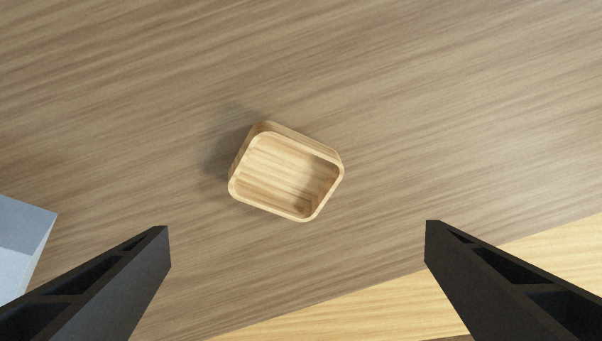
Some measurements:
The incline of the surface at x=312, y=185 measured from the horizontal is 0°.
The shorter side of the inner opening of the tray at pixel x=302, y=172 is 5 cm.
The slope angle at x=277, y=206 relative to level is 89°.
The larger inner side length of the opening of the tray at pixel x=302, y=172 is 7 cm.
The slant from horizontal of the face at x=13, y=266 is 0°.
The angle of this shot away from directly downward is 32°.
